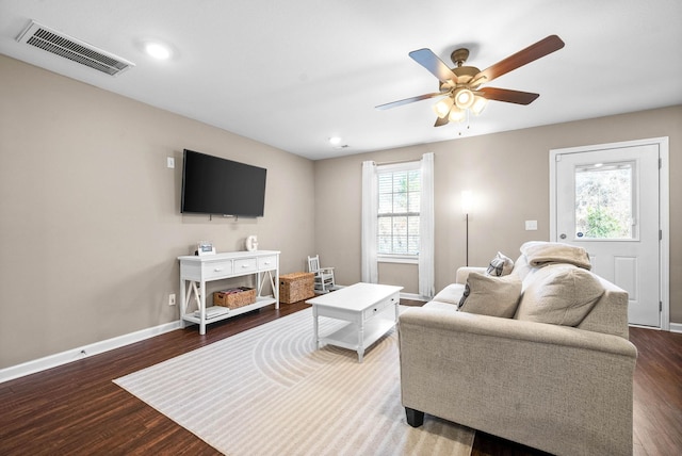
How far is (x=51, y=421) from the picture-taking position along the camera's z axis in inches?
71.6

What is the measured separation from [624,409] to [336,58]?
2.68m

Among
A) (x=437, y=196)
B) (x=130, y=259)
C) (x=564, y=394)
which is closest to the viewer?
(x=564, y=394)

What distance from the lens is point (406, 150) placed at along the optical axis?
4.91 meters

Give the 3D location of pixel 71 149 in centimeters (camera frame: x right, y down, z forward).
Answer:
(-241, -70, 266)

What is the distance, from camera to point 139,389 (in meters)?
2.15

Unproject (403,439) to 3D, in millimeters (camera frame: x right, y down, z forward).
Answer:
(339, 1149, 1616)

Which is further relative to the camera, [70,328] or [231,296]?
[231,296]

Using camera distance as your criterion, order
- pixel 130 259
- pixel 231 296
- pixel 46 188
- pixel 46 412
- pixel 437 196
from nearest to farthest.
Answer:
1. pixel 46 412
2. pixel 46 188
3. pixel 130 259
4. pixel 231 296
5. pixel 437 196

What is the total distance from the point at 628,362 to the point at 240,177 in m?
4.05

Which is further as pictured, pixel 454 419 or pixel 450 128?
pixel 450 128

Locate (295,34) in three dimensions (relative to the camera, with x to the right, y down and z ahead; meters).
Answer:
(-0.32, -1.35, 2.07)

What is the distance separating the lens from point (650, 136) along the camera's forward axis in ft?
11.1

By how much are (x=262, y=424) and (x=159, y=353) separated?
159 cm

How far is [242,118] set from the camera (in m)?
3.64

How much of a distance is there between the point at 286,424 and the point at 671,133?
4822mm

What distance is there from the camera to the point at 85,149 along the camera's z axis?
275 centimetres

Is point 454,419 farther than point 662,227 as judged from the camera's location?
No

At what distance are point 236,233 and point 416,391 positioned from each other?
3.29 meters

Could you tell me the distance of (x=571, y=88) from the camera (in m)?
2.87

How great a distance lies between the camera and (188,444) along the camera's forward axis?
1.60 meters

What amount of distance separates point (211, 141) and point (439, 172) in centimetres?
331

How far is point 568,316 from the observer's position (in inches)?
56.8
